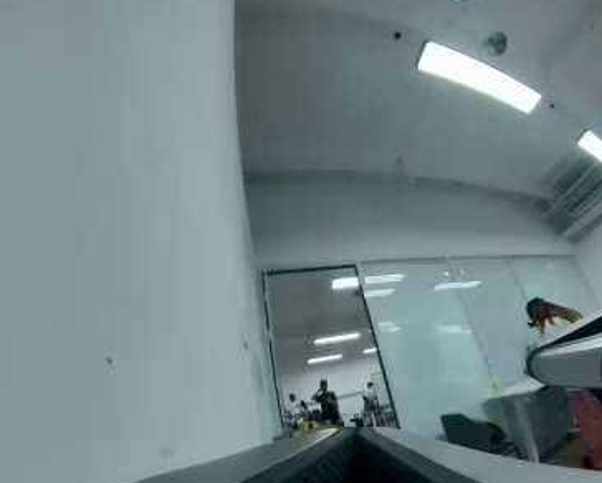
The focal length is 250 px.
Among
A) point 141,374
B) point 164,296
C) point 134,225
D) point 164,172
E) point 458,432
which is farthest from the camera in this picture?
point 458,432

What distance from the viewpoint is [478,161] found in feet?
8.908

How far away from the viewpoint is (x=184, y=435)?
26.8 centimetres

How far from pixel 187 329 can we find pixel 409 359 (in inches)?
79.71

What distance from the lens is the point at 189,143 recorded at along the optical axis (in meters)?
0.555

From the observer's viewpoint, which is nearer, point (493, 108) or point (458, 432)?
point (458, 432)

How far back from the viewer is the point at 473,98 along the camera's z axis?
2.079m

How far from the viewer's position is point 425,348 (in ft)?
6.310

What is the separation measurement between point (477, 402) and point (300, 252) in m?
2.235

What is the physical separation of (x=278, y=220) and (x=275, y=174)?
54.4cm

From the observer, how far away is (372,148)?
2.629 metres

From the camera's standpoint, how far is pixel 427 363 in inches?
72.15

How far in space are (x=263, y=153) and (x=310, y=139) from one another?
474 millimetres

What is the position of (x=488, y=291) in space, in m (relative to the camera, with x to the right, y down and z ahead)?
(2.174, 0.498, 2.369)

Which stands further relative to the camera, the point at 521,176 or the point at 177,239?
the point at 521,176

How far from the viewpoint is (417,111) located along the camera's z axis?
2270 millimetres

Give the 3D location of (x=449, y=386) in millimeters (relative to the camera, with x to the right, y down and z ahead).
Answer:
(1290, 1240, 1692)

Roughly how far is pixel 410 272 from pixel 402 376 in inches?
44.11

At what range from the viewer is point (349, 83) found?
6.805 feet

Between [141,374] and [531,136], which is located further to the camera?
[531,136]

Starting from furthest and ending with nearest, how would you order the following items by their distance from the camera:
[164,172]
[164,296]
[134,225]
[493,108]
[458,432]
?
[493,108], [458,432], [164,172], [164,296], [134,225]

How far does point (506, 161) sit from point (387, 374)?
313.3 centimetres

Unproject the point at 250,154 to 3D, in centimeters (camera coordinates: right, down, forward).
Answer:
(-51.4, -88.1, 260.0)
